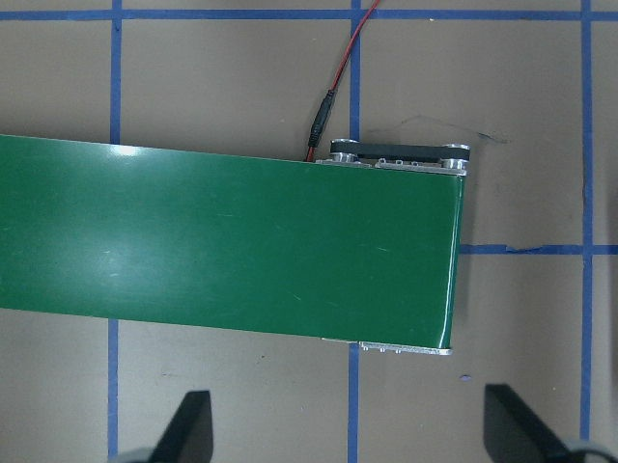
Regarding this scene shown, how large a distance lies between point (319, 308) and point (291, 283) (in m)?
0.033

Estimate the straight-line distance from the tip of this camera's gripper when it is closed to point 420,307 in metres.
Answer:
0.240

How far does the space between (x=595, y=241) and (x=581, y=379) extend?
14.2 cm

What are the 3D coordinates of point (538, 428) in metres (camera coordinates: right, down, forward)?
(0.058, 0.052, 0.115)

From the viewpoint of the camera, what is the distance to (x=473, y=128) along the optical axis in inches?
17.76

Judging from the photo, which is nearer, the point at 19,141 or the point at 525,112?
the point at 19,141

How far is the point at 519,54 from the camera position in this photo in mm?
451

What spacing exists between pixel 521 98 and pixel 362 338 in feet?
0.950

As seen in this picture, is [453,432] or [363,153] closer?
[363,153]

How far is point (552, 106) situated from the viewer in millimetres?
451

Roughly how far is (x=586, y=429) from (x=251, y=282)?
37.6cm

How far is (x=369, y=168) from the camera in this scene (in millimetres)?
382

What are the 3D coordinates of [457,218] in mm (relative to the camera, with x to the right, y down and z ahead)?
(123, -9, 386)

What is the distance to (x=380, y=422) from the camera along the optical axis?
45.3 centimetres

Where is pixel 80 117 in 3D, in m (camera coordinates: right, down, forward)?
(-0.236, -0.113, 0.448)

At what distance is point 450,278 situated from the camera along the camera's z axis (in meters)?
0.385

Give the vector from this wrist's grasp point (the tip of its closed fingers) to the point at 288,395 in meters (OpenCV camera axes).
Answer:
(-0.038, 0.110, 0.292)

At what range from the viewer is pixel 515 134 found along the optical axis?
452mm

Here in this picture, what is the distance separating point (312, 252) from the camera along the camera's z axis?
15.20 inches

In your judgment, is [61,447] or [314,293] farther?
[61,447]

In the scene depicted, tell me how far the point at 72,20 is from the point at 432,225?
0.407 metres

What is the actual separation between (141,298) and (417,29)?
0.371 m

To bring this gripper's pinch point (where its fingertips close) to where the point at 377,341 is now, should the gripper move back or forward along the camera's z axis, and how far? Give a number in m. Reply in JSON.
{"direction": "forward", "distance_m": 0.226}

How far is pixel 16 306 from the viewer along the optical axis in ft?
1.281

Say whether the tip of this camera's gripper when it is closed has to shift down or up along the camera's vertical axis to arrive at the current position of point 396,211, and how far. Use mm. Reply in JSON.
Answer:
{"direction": "up", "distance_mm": 75}
